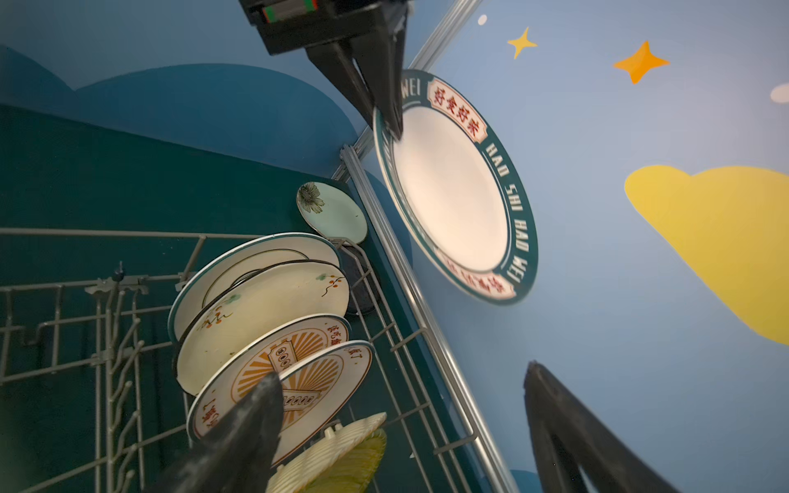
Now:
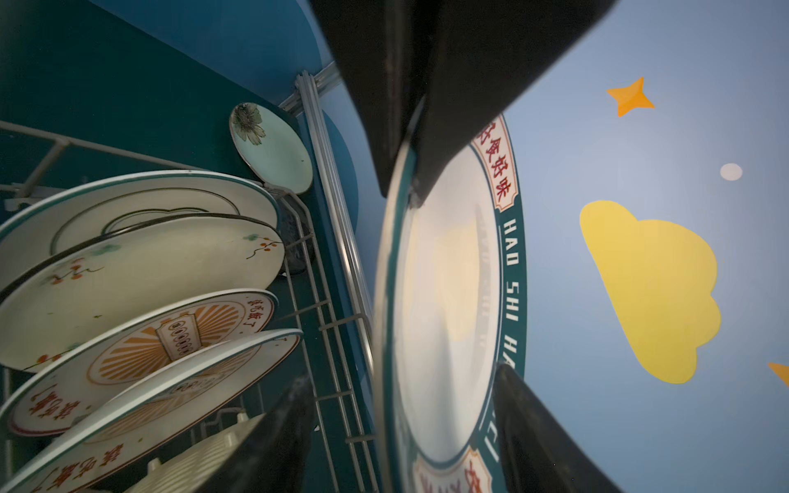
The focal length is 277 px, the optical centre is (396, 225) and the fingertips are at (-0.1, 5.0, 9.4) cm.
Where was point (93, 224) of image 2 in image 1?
[224, 286]
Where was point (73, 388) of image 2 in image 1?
[224, 403]
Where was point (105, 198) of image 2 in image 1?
[229, 264]
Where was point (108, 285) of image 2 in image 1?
[236, 326]
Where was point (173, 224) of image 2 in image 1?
[268, 273]
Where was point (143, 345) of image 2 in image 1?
[261, 368]
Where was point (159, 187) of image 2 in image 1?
[258, 252]
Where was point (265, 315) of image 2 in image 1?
[343, 341]
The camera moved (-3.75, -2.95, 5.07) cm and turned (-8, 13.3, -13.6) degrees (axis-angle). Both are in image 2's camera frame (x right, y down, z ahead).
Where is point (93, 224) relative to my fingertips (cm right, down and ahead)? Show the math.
Match in image 1: (224, 286)
Lens distortion: small, but non-square pixels can throw off triangulation
Depth ≈ 17.6 cm
Right of the camera = (x - centre x) × depth / focal length = (93 - 396) × 17.6 / 277 = -19.3 cm
Down from the camera = (y - centre y) × depth / focal length = (224 - 225) × 17.6 / 277 = -0.1 cm
From the fingertips = (right, down, depth) - fingertips = (-19.3, -0.1, 17.6) - (-0.1, 5.0, 9.4) = (-19.2, -5.1, 8.2) cm
Is that point where the fingertips would close? no
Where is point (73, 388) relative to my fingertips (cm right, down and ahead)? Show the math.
Match in image 1: (224, 403)
Lens distortion: small, but non-square pixels can throw off triangulation
Depth ≈ 18.6 cm
Right of the camera ≈ -21.7 cm
Down from the camera ≈ 10.3 cm
From the fingertips = (right, down, depth) - fingertips = (-21.7, 10.3, 18.6) - (-0.1, 5.0, 9.4) = (-21.6, 5.3, 9.2) cm
Is that point where the fingertips would close? no
